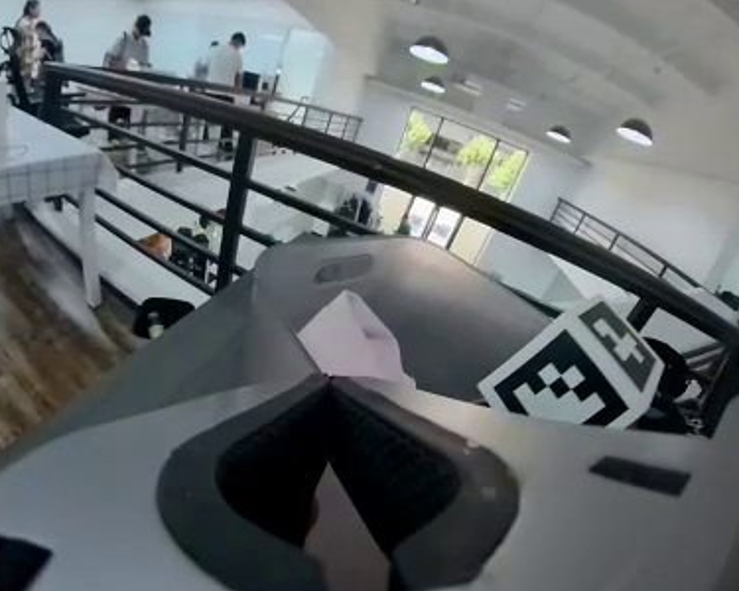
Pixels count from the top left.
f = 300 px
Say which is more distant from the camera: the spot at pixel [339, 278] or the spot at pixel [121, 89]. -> the spot at pixel [121, 89]
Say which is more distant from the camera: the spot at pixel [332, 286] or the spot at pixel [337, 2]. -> the spot at pixel [337, 2]
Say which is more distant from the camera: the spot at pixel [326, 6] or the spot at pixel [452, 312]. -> the spot at pixel [326, 6]
